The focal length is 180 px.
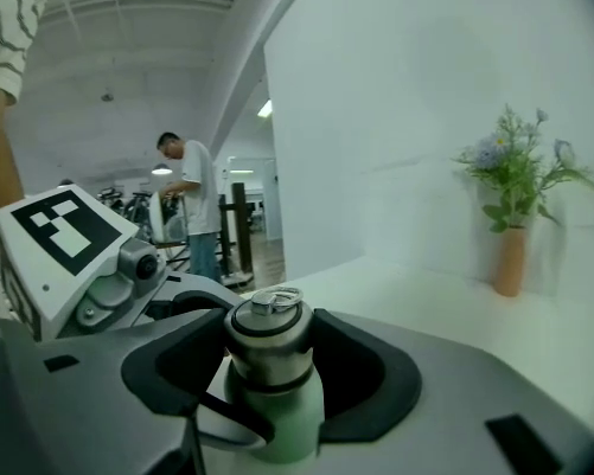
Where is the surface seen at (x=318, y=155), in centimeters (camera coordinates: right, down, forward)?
(9.9, -34.9, 73.0)

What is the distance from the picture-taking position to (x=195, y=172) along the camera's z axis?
112.3 cm

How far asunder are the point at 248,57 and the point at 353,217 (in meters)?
1.476

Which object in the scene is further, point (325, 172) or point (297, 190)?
point (297, 190)

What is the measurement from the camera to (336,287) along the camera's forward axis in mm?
417

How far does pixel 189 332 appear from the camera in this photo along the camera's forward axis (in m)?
0.070

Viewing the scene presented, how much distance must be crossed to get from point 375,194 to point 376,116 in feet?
0.800

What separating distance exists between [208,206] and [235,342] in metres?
1.335

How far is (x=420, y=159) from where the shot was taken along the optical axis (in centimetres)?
40.5

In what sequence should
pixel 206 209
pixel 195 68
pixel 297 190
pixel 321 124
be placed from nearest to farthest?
pixel 321 124 → pixel 297 190 → pixel 206 209 → pixel 195 68

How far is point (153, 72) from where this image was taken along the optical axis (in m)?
1.773

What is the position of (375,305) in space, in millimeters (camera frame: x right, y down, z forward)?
(152, 130, 331)

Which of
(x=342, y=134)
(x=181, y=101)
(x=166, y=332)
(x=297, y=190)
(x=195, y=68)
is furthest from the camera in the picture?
(x=181, y=101)

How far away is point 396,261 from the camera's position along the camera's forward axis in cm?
51.6

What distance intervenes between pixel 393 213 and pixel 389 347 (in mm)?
515

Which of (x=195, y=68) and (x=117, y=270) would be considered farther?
(x=195, y=68)

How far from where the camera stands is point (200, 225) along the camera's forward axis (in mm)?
1209

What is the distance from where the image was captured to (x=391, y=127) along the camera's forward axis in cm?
44.4

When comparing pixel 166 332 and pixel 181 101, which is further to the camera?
pixel 181 101

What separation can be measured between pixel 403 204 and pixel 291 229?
661 mm

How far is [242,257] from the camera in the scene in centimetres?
232.2

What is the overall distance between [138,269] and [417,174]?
566 mm

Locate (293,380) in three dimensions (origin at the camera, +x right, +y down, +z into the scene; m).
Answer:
(0.001, 0.088, 0.095)
